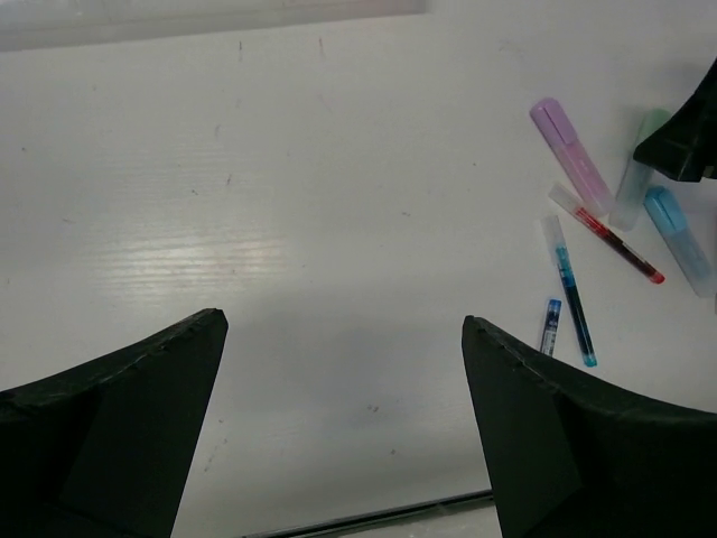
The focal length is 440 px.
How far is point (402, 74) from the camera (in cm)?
36.9
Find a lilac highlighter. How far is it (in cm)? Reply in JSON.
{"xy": [549, 117], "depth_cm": 38.8}
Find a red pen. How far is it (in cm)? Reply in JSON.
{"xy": [558, 195], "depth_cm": 39.6}
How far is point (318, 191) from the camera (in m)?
0.351
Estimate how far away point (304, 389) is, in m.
0.343
